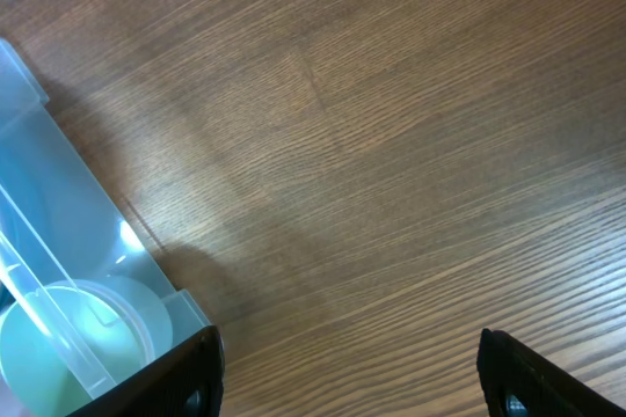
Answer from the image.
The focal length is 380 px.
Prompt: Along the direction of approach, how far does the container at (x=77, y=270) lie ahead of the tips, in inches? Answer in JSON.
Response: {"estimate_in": 6.8}

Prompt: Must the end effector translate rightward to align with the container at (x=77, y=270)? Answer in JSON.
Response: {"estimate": false}

